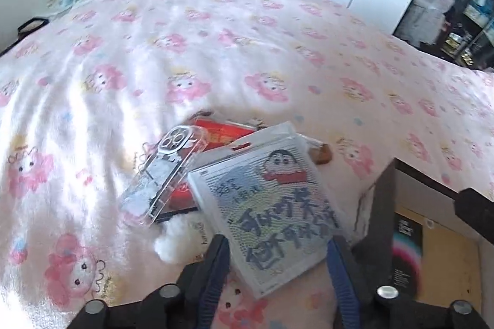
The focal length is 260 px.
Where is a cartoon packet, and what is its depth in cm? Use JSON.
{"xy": [264, 195], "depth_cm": 32.7}
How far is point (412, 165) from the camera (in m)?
0.51
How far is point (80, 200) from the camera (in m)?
0.26
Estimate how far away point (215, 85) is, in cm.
45.4
